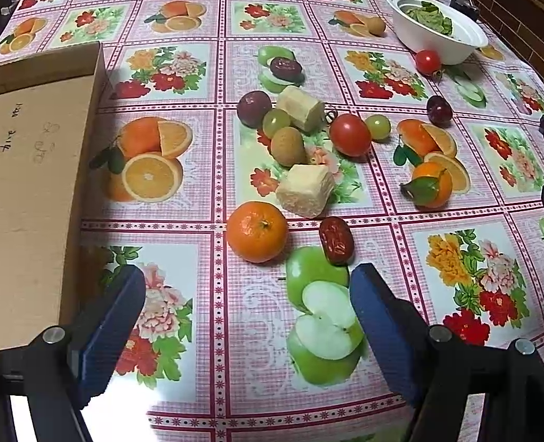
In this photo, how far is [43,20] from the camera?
1.061ft

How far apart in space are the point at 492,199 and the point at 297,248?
19.1 centimetres

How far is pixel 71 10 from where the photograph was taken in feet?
1.102

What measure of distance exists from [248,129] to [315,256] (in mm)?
121

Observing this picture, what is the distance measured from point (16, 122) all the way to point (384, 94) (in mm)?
376

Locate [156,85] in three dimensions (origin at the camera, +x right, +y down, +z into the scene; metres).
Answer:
(-0.111, -0.130, 0.279)

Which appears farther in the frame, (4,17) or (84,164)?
(4,17)

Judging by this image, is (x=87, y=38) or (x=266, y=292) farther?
(x=87, y=38)

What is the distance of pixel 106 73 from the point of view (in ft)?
0.937

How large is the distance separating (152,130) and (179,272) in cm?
12.8

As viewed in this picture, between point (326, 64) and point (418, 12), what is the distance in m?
0.167

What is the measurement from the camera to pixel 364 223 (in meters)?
0.221

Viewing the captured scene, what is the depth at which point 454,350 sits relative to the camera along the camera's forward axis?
69mm

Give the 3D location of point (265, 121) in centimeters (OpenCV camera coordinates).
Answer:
(-0.5, -7.7, 24.4)

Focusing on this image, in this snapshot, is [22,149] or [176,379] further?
[22,149]

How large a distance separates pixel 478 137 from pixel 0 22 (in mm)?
1658

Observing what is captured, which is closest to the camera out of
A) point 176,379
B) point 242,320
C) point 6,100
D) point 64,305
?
point 64,305

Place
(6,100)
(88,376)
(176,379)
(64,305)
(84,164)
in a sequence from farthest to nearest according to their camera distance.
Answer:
1. (6,100)
2. (84,164)
3. (176,379)
4. (64,305)
5. (88,376)

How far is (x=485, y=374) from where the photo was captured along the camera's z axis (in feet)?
0.203

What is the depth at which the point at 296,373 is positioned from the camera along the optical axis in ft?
0.538

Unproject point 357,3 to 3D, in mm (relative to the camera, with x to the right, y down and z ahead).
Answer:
(146, -341, 419)

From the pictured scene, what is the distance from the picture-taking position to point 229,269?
19.5 cm

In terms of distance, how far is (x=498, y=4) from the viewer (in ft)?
2.636
